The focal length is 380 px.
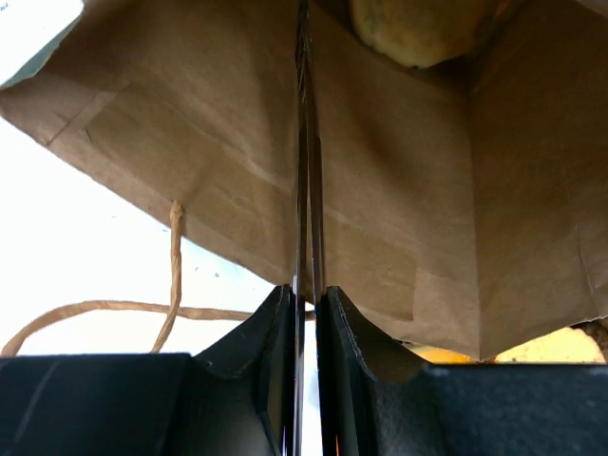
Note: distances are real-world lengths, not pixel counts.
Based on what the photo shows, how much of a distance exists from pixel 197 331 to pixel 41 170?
15.6 cm

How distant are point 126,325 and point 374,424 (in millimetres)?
252

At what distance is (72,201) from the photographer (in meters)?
0.259

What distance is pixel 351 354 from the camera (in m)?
0.087

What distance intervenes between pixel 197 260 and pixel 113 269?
0.058 meters

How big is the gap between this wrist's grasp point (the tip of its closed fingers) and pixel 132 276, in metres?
0.174

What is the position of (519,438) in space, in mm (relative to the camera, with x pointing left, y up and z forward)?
(-17, -17, 30)

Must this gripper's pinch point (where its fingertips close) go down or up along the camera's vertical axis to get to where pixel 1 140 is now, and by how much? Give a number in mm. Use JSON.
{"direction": "up", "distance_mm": 81}

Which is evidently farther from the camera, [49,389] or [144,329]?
[144,329]

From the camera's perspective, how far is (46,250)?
0.255 meters

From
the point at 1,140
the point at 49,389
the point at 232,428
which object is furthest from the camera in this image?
the point at 1,140

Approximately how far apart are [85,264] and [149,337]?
6.9cm

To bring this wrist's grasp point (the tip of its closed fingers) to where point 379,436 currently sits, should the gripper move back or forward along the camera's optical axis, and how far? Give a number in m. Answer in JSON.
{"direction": "back", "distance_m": 0.089}

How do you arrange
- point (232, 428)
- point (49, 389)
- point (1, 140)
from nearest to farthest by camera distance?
point (49, 389)
point (232, 428)
point (1, 140)

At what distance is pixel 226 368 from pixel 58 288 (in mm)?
244

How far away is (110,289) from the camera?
26.5 cm

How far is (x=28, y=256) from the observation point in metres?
0.253

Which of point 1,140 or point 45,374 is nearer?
point 45,374

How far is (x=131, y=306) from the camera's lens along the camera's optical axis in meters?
0.268

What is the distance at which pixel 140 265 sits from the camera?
0.269m

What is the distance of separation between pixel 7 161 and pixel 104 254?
88 mm

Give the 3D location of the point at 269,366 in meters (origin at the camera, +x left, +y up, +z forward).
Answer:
(0.009, -0.029, 0.080)

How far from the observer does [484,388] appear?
0.033 metres

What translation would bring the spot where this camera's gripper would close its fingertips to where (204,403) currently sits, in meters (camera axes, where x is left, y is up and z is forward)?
(0.011, -0.002, -0.105)

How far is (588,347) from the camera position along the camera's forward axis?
285 millimetres

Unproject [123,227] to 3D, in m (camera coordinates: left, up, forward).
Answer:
(0.135, 0.005, 0.266)

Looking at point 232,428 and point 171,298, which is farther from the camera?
point 171,298
